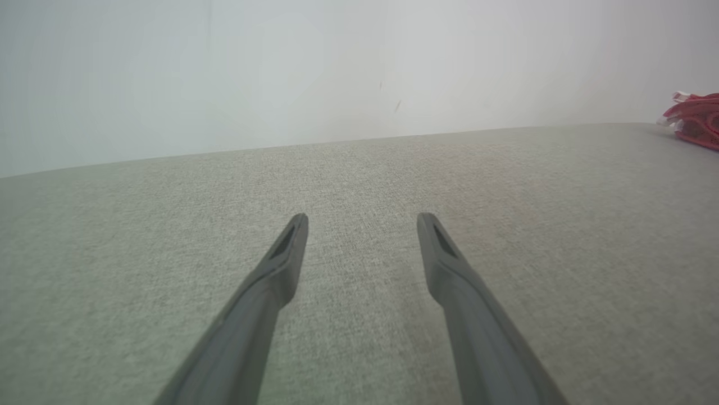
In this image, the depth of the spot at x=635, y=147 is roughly 25.0 centimetres.
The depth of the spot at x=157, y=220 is 15.3 centimetres.
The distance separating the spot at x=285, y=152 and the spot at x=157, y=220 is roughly 10.7 centimetres.
